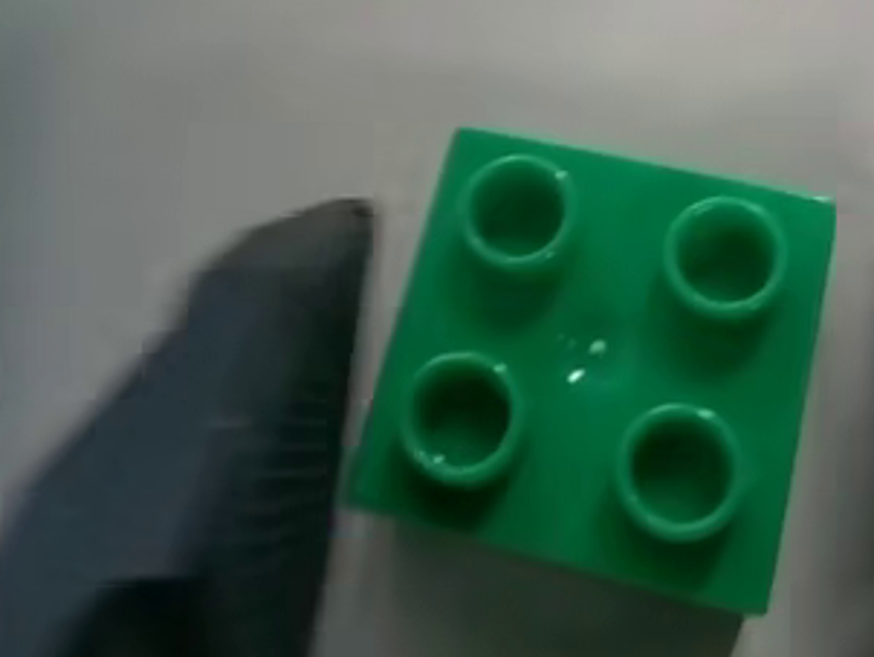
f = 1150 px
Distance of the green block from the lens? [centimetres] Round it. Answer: Depth: 9 centimeters.
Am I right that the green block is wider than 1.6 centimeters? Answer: Yes
